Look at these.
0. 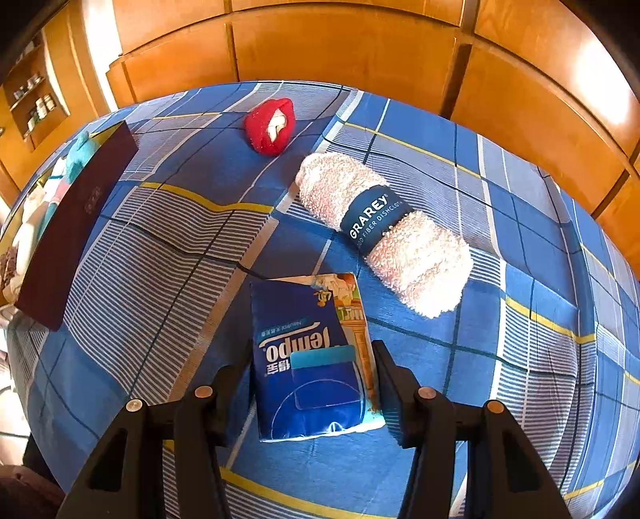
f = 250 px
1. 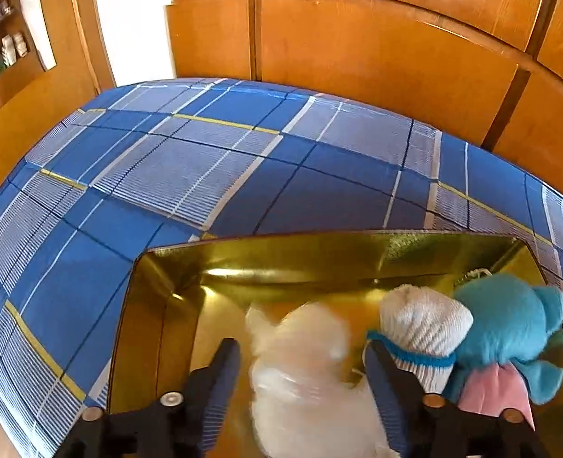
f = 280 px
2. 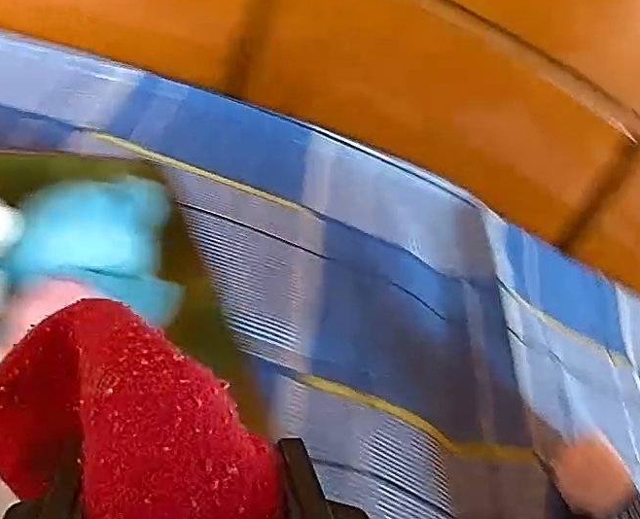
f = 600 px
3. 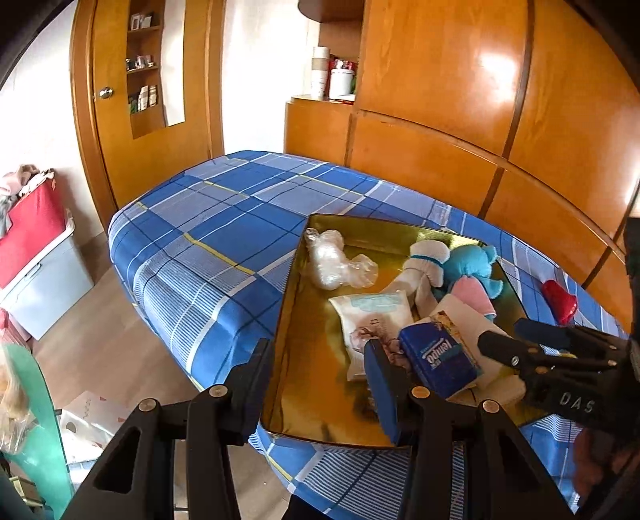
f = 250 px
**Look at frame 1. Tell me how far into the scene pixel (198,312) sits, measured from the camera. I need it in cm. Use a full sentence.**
Relative to the camera, pixel (198,312) sits at a depth of 17.7 cm.

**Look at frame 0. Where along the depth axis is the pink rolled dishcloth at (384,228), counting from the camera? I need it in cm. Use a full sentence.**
The depth of the pink rolled dishcloth at (384,228) is 12.3 cm.

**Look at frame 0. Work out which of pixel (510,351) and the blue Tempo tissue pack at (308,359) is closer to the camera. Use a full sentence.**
Of pixel (510,351) and the blue Tempo tissue pack at (308,359), the one in front from the camera's view is the blue Tempo tissue pack at (308,359).

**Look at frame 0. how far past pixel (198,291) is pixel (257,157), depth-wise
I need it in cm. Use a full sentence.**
From the viewpoint, pixel (257,157) is farther than pixel (198,291) by approximately 6.4 cm.

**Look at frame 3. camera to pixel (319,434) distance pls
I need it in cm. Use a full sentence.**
In camera coordinates, pixel (319,434) has a depth of 17.1 cm.

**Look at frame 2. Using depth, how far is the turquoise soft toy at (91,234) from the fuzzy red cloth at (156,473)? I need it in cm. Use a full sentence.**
The actual distance between the turquoise soft toy at (91,234) and the fuzzy red cloth at (156,473) is close to 17.4 cm.

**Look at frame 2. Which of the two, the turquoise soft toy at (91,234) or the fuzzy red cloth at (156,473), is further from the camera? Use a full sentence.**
Comparing how far the turquoise soft toy at (91,234) and the fuzzy red cloth at (156,473) are from the camera, the farther is the turquoise soft toy.

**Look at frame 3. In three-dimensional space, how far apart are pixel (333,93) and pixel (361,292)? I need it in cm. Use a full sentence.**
Pixel (333,93) and pixel (361,292) are 78.8 cm apart.

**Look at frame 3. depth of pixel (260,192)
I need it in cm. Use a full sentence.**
From where the picture was taken, pixel (260,192) is about 46.4 cm away.

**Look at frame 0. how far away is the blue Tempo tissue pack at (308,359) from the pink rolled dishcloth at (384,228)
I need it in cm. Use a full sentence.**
The actual distance between the pink rolled dishcloth at (384,228) and the blue Tempo tissue pack at (308,359) is close to 7.6 cm.

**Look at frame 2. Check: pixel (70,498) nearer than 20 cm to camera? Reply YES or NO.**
YES

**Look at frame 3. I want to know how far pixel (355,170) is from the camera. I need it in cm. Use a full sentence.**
The distance between the camera and pixel (355,170) comes out to 62.0 cm.

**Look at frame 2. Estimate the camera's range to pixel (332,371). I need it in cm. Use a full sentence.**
From where the picture was taken, pixel (332,371) is about 31.7 cm away.

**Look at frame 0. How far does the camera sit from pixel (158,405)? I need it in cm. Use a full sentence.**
The picture puts pixel (158,405) at a depth of 6.8 cm.

